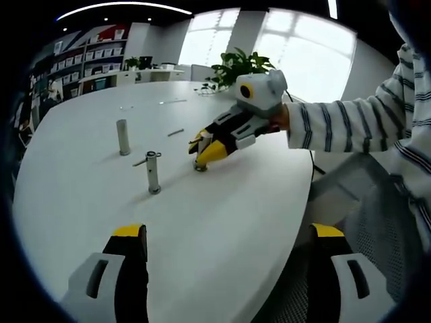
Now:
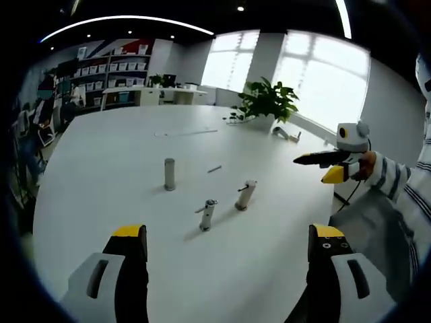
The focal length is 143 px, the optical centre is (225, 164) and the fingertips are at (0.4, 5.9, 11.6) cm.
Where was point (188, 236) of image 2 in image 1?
[135, 201]
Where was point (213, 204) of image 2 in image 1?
[154, 156]
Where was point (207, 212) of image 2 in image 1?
[149, 167]
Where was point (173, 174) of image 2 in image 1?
[126, 136]
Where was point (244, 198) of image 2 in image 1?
[199, 152]
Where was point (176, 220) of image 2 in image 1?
[125, 184]
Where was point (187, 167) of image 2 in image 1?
[147, 133]
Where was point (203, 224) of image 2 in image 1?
[151, 186]
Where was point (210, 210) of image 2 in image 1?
[152, 164]
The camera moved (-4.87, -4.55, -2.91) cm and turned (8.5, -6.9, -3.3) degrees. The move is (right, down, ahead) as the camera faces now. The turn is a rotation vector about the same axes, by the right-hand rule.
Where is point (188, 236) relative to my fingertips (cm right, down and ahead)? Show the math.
In image 1: (135, 201)
Lens distortion: too large to triangulate
Depth ≈ 20.0 cm
Right of the camera ≈ -5.7 cm
Down from the camera ≈ 11.3 cm
From the fingertips = (right, down, depth) − fingertips = (-5.7, 11.3, 20.0) − (0.4, 5.9, 11.6) = (-6.1, 5.4, 8.4) cm
Between the fingers? no
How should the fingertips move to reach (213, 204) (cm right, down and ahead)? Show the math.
In image 1: (154, 156)
Lens distortion: too large to triangulate
Depth ≈ 19.0 cm
Right of the camera ≈ -1.6 cm
Down from the camera ≈ 5.5 cm
From the fingertips = (right, down, depth) − fingertips = (-1.6, 5.5, 19.0) − (0.4, 5.9, 11.6) = (-2.0, -0.4, 7.4) cm
Between the fingers? no
